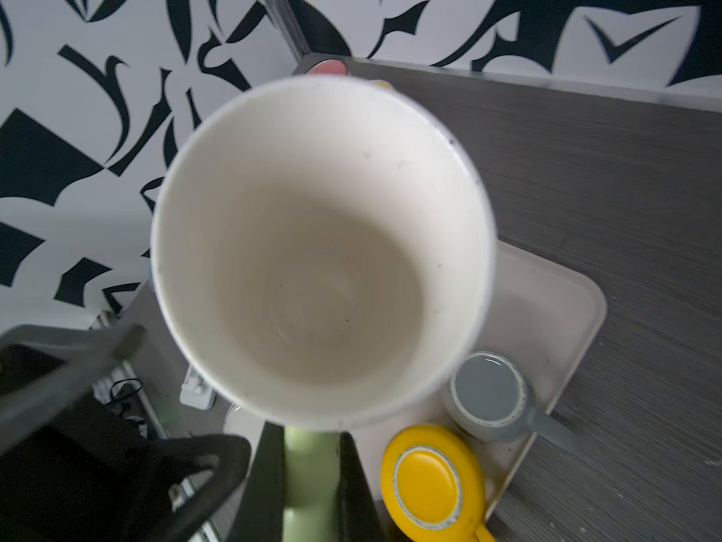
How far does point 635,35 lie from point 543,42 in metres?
0.094

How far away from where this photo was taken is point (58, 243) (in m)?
0.512

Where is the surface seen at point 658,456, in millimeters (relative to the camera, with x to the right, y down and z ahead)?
(247, 146, 286)

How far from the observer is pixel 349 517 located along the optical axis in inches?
2.43

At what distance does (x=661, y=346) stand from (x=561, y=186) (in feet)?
0.600

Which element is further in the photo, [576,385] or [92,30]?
[92,30]

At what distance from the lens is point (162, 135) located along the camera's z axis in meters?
0.578

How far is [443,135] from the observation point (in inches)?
2.81

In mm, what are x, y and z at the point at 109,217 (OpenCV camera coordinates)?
(-511, -103, 561)

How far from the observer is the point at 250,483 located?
6.4cm

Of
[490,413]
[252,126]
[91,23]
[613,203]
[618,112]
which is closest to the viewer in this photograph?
[252,126]

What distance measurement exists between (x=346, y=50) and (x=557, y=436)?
71.2cm

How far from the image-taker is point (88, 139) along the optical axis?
491mm

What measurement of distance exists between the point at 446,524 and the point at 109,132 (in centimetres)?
72.4

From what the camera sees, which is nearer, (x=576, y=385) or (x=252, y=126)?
(x=252, y=126)

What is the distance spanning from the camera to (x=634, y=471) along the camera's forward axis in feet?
0.940

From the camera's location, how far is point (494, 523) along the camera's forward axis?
0.299 m

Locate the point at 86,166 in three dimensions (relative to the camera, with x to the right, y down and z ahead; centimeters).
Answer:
(-50.4, -17.9, 50.2)

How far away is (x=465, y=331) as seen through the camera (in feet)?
0.222

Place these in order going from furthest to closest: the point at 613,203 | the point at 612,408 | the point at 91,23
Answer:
the point at 91,23 → the point at 613,203 → the point at 612,408

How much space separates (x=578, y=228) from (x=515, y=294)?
0.098 metres

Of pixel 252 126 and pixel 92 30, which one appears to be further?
pixel 92 30

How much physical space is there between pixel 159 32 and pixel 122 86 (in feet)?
0.372
